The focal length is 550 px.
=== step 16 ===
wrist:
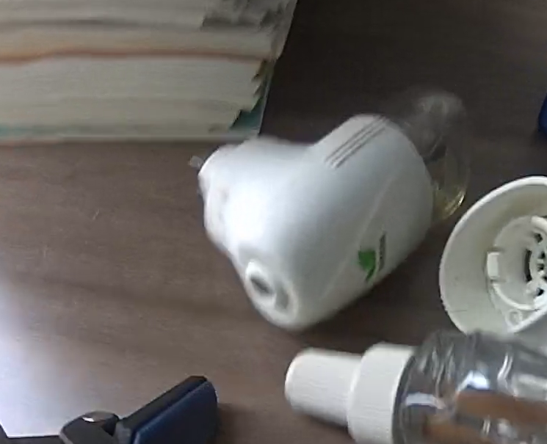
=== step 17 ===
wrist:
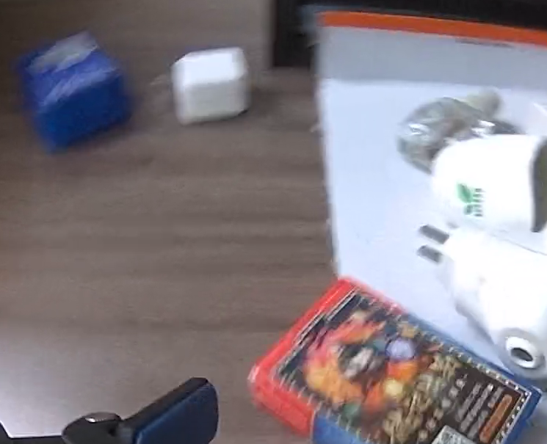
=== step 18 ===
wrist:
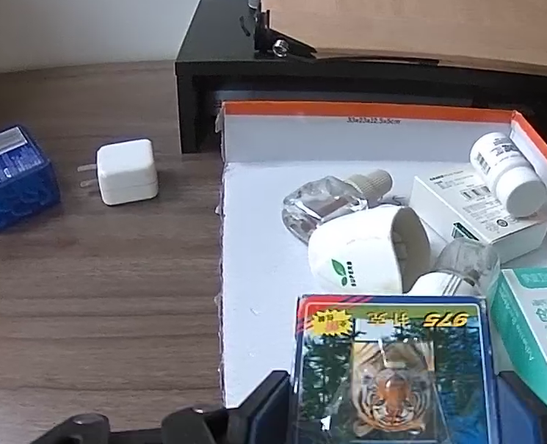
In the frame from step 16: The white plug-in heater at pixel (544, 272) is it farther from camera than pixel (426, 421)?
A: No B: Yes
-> B
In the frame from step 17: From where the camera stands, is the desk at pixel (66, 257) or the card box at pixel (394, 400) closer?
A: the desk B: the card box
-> B
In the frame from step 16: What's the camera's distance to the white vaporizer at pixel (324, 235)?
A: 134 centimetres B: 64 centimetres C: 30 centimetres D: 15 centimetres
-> D
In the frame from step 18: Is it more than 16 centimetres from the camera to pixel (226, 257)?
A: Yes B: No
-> A
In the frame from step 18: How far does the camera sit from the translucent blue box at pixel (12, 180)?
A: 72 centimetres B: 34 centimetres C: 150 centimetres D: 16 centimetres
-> B
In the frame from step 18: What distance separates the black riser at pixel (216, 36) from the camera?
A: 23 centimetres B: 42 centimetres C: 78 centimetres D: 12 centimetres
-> B
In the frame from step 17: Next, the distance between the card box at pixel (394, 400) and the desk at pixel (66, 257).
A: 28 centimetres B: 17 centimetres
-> B
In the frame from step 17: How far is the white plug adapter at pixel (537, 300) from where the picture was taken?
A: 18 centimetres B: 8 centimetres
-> A
